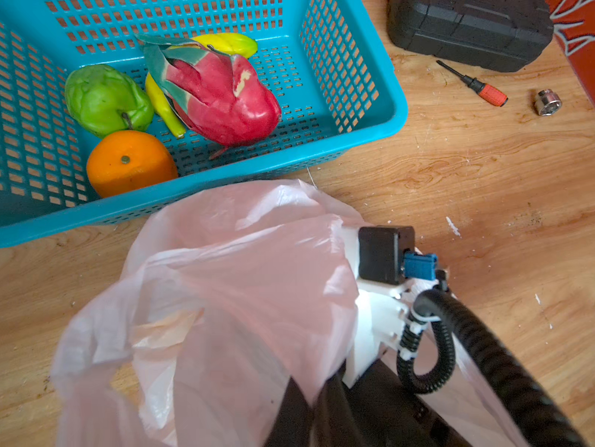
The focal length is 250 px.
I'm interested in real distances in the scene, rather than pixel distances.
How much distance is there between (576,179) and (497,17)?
267 mm

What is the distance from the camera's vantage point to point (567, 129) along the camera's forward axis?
1.298 feet

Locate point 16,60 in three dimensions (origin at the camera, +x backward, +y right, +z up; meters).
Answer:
(-0.242, -0.258, 0.140)

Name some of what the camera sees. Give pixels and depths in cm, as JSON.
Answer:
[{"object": "green fruit", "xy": [106, 101], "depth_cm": 24.1}, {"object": "teal basket", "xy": [64, 221], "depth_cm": 17.5}, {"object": "banana", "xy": [161, 107], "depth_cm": 28.4}, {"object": "dragon fruit", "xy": [224, 104], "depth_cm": 23.8}]

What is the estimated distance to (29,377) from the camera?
24.1 cm

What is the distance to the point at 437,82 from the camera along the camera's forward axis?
15.13 inches

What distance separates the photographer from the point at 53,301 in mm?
257

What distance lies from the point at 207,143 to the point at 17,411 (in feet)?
0.935

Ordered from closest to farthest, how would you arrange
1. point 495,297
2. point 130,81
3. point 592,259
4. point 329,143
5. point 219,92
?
point 329,143 → point 219,92 → point 130,81 → point 495,297 → point 592,259

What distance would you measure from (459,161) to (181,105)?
1.202 ft

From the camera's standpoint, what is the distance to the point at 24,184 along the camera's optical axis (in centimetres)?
21.1

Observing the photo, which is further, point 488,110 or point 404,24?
point 488,110

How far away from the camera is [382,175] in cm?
33.3

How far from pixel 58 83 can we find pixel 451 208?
0.487 meters

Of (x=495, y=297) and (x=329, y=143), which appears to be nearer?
(x=329, y=143)

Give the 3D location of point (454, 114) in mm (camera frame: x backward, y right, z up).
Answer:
(-373, 247, 159)

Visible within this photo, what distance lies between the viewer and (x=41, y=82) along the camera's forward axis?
25.8 centimetres

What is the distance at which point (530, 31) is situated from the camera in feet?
1.125
